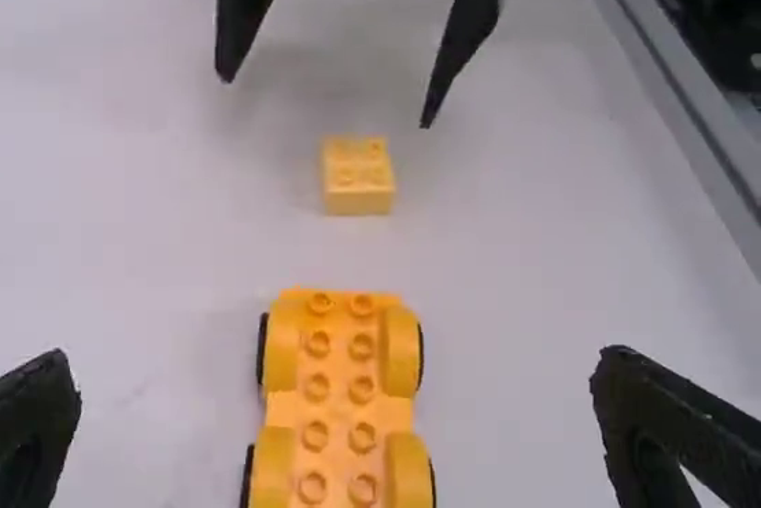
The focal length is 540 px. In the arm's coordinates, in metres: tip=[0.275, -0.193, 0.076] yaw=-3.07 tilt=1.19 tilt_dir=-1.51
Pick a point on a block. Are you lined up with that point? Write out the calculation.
Block: pixel (359, 177)
Going straight down, the gripper lands at: (329, 495)
Gap right in the image ≈ 0.014 m
Gap up in the image ≈ 0.135 m
Image right, in the arm's axes = (cos(yaw), sin(yaw)) = (cos(-3.07), sin(-3.07)) = (-0.997, -0.072)
Image up, in the arm's axes = (-sin(yaw), cos(yaw)) = (0.072, -0.997)
Move = gap right · image right + gap up · image up = 0.014 · (-0.997, -0.072) + 0.135 · (0.072, -0.997) = (-0.004, -0.136) m
Target = tip + move = (0.275, -0.193) + (-0.004, -0.136) = (0.271, -0.329) m
Length of the move = √((-0.004)² + (-0.136)²) = 0.136 m
Lined up (within 0.02 m)? 0.136 ≥ 0.02, so no
